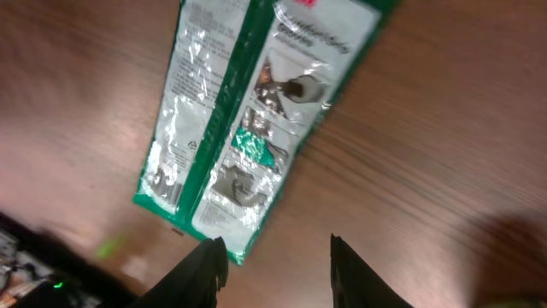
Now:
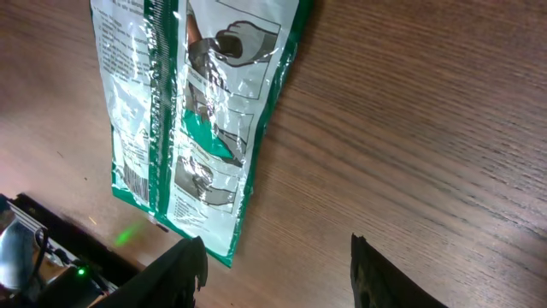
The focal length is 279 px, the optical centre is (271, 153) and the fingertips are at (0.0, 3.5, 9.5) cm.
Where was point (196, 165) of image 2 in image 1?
[238, 172]
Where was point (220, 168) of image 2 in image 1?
[262, 175]
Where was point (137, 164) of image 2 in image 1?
[176, 171]
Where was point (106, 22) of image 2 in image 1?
[187, 58]
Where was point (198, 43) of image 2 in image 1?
[269, 84]
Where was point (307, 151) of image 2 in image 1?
[328, 164]
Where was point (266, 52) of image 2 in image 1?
[319, 96]
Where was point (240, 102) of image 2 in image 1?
[293, 126]
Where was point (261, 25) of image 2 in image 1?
[319, 79]
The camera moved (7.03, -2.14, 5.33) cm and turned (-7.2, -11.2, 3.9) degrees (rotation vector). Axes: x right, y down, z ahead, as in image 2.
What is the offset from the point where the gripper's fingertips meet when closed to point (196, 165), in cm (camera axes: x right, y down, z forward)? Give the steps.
Match in image 1: (238, 172)
Lens distortion: small
Corrected for the turn = (238, 172) rotated by (7.2, 11.2, -3.9) degrees = (293, 137)
Disparity in x = 293 − 196 = 97 px
Pixels from centre = 293 − 271 = 22 px
Depth = (focal length × move right − pixels from centre × move ahead) ÷ disparity = (279 × 7.03 − 22 × 5.33) ÷ 97 = (1961.37 − 117.26) ÷ 97 = 1844.11 ÷ 97 = 19.0 cm
Right of the camera = (x − centre x) × depth ÷ focal length = (196 − 271) × 19.0 ÷ 279 = -5.1 cm
Down from the camera = (y − centre y) × depth ÷ focal length = (165 − 153) × 19.0 ÷ 279 = 0.8 cm
From the fingertips = (right, down, depth) − fingertips = (-5.1, 0.8, 19.0) − (0.0, 3.5, 9.5) = (-5.1, -2.7, 9.5) cm
Between the fingers? no
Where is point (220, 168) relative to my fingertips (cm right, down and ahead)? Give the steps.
Match in image 1: (262, 175)
Lens distortion: small
Corrected for the turn = (262, 175) rotated by (7.2, 11.2, -3.9) degrees = (317, 139)
Disparity in x = 317 − 220 = 97 px
Pixels from centre = 317 − 271 = 46 px
Depth = (focal length × move right − pixels from centre × move ahead) ÷ disparity = (279 × 7.03 − 46 × 5.33) ÷ 97 = (1961.37 − 245.18) ÷ 97 = 1716.19 ÷ 97 = 17.7 cm
Right of the camera = (x − centre x) × depth ÷ focal length = (220 − 271) × 17.7 ÷ 279 = -3.2 cm
Down from the camera = (y − centre y) × depth ÷ focal length = (168 − 153) × 17.7 ÷ 279 = 1.0 cm
From the fingertips = (right, down, depth) − fingertips = (-3.2, 1.0, 17.7) − (0.0, 3.5, 9.5) = (-3.2, -2.5, 8.2) cm
Between the fingers? no
